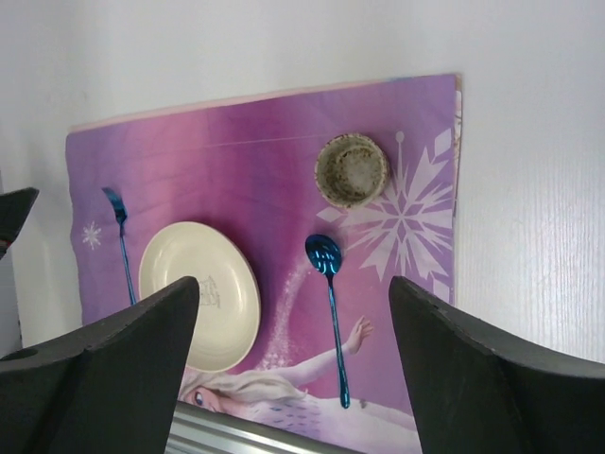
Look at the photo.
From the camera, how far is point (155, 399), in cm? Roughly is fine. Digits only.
10
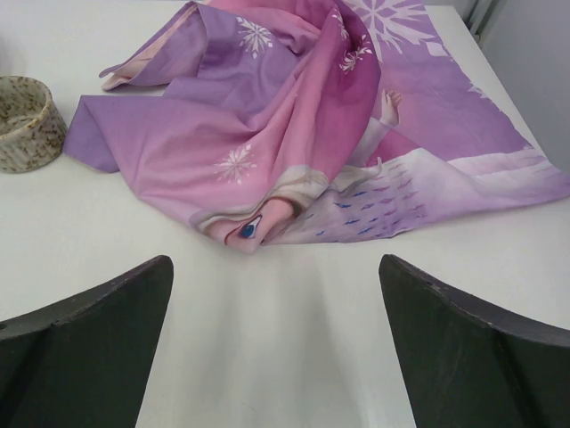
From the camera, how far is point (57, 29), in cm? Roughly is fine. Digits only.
38
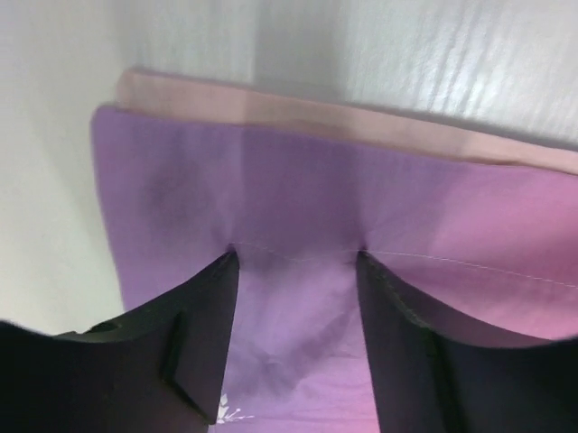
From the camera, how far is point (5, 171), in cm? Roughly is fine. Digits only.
12
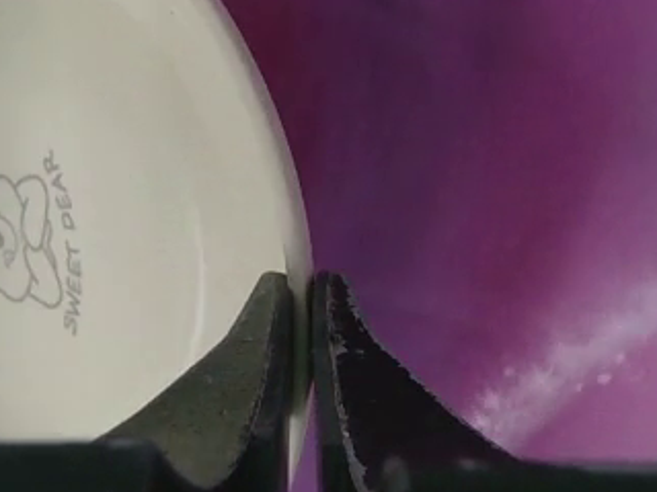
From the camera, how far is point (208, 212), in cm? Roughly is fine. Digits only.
17
